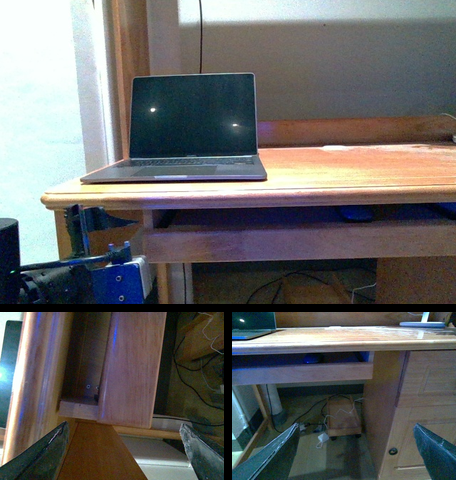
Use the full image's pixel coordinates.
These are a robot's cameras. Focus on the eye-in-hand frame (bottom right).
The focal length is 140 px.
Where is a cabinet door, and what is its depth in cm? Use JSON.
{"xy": [421, 417], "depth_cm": 51.5}
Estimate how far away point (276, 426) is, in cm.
115.7
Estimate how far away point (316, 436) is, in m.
1.058
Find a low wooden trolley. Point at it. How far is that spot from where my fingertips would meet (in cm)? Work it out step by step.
Where the fingertips would meet: pixel (354, 429), depth ~ 10.0 cm
Low wooden trolley: pixel (342, 420), depth ~ 107.0 cm
Forward = object depth - fingertip depth = 107.0 - 10.0 = 97.0 cm
Right of the fingertips ~ -2.1 cm
Down from the fingertips ~ 15.6 cm
Total distance = sqrt(forward**2 + right**2 + down**2) = sqrt(97.0**2 + (-2.1)**2 + 15.6**2) = 98.3 cm
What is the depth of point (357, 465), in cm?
85.7
